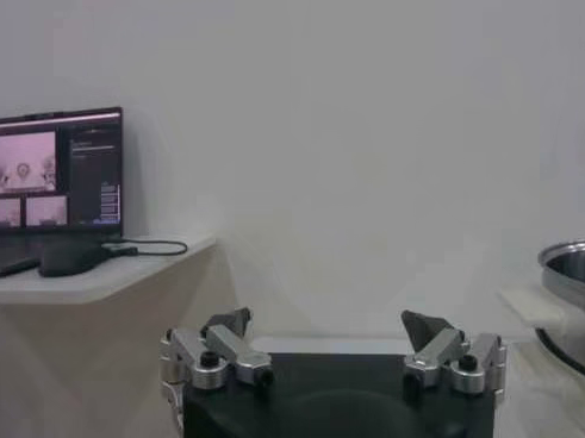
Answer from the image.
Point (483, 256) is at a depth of 26.4 inches.
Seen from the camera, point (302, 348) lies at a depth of 28.2 inches.
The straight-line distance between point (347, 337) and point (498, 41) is 22.9 inches.
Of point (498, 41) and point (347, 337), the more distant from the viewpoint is point (347, 337).
